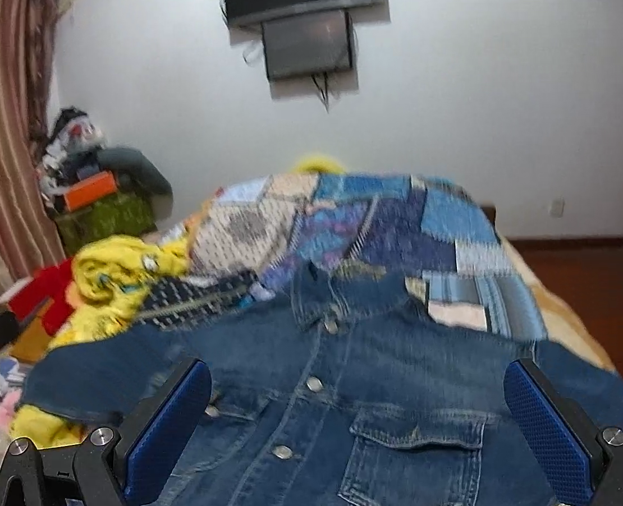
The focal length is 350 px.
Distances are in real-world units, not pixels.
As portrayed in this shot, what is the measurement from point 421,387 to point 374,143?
1394mm

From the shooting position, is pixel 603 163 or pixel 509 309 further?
pixel 603 163

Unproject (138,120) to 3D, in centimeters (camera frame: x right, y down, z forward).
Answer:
(-99.8, -74.9, 169.8)

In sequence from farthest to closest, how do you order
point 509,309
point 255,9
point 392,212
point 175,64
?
point 175,64, point 255,9, point 392,212, point 509,309

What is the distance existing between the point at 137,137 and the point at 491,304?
76.87 inches

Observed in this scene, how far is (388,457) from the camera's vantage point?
0.276 metres

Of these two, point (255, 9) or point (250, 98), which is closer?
point (255, 9)

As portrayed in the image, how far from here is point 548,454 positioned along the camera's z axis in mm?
63

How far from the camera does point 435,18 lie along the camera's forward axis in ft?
4.017

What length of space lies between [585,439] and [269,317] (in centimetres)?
47.1

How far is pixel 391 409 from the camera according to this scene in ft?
1.108

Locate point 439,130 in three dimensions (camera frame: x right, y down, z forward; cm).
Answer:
(58.1, -57.8, 147.2)

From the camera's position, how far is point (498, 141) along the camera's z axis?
1.425 metres

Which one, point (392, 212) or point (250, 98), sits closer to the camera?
point (392, 212)

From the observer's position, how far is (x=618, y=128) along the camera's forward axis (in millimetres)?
1201

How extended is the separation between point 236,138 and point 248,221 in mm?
1011

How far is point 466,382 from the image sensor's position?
342 mm

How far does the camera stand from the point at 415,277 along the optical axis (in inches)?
24.32

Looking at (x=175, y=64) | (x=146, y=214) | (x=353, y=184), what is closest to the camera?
(x=353, y=184)

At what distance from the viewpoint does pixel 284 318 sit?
49.4cm

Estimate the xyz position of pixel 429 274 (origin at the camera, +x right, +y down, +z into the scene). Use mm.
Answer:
(221, 40, 625)

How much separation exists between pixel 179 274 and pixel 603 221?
2087 mm

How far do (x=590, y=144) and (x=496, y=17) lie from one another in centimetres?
80.9
